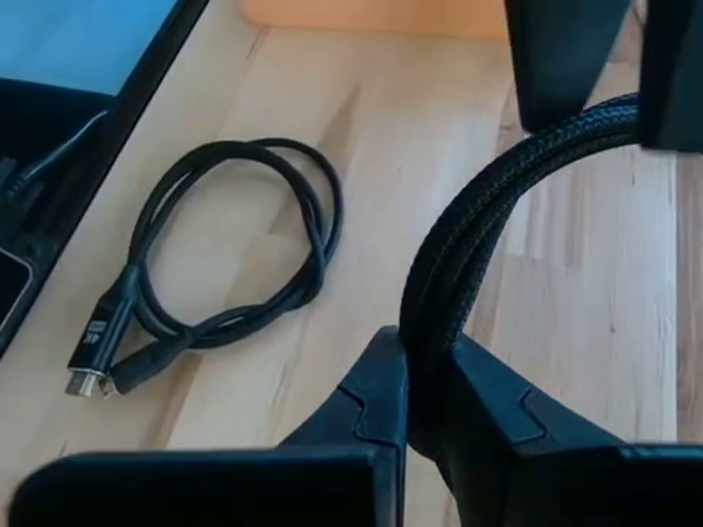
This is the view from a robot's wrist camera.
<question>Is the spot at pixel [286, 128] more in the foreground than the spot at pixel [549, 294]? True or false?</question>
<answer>False</answer>
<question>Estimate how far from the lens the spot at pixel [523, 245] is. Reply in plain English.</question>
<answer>Close to 24.6 centimetres.</answer>
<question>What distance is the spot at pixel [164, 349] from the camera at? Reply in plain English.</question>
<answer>Roughly 21.8 centimetres from the viewpoint.</answer>
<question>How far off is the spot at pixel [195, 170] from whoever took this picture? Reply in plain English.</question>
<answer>26.5 centimetres or so.</answer>
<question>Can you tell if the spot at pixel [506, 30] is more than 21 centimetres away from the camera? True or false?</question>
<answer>True</answer>
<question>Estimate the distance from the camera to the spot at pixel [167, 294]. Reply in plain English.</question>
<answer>I'd estimate 24.6 centimetres.</answer>
